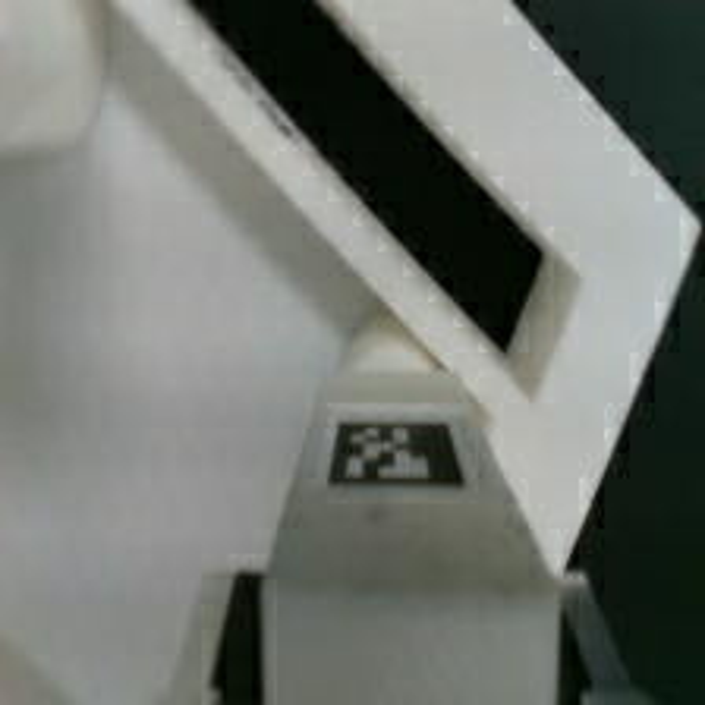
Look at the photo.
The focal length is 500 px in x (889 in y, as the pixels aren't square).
**Depth of the spot at (108,240) from the viewer? Reply in plain English.**
The spot at (108,240) sits 0.153 m from the camera.

**Please determine how far apart the spot at (621,542) and the spot at (354,168) are. Reply in plain English.**
Measured in 3D, the distance from the spot at (621,542) to the spot at (354,168) is 0.107 m.

**how far the spot at (108,240) from the spot at (464,190)
Reply in plain English.**
The spot at (464,190) lies at a distance from the spot at (108,240) of about 0.108 m.

**Range to the spot at (354,168)? Reply in plain English.**
The estimated depth of the spot at (354,168) from the camera is 0.147 m.

**Tell me how far it is between the spot at (659,80) and the spot at (461,256). Reply in plain English.**
The spot at (461,256) lies at a distance from the spot at (659,80) of about 0.062 m.

**Tell me the distance from the camera to the spot at (659,80). Reply in plain English.**
The picture puts the spot at (659,80) at a depth of 0.142 m.

**Tell me how far into the scene the spot at (461,256) sits, measured from the camera. Reply in plain English.**
The spot at (461,256) appears at a camera distance of 0.149 m.

